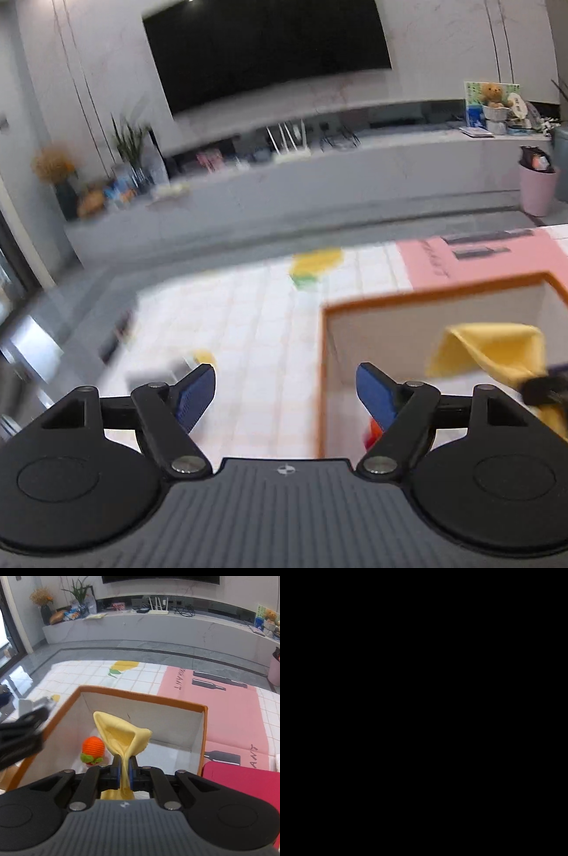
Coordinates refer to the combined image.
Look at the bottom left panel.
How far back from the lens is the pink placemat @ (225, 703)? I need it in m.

0.363 meters

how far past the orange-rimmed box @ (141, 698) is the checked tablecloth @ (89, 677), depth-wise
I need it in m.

0.227 meters

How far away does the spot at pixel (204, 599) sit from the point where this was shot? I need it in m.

1.203 meters

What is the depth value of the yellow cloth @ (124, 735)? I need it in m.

0.128 meters

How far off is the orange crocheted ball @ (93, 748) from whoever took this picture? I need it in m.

0.259 meters

